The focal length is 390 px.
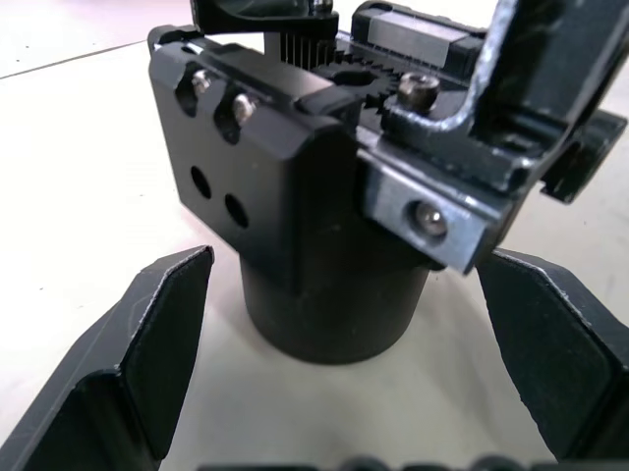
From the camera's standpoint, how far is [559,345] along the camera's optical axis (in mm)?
67

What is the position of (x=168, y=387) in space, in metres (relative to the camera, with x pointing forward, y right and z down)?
(0.070, -0.027, 0.028)

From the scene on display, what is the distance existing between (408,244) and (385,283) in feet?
0.045

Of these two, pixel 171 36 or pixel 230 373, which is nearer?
pixel 171 36

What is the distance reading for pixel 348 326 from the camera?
0.091 m

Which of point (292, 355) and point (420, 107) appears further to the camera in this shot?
point (292, 355)

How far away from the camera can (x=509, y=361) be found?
0.273 feet

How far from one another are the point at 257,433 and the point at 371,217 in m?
0.058

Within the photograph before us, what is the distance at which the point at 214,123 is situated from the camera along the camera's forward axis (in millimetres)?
62

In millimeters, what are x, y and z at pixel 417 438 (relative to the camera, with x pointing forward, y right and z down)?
(88, 23, 47)

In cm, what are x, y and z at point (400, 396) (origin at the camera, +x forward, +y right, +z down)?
(9.5, 2.1, 4.0)

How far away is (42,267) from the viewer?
0.118 meters

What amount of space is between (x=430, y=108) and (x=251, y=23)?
3.8cm

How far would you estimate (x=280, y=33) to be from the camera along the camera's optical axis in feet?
0.248

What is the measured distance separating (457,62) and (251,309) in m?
0.076

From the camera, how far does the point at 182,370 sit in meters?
0.076

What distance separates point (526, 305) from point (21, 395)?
11.6 cm

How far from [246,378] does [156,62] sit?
0.074m

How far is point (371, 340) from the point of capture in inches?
3.85

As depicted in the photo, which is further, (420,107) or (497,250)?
(497,250)

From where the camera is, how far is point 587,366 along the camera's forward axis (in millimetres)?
61
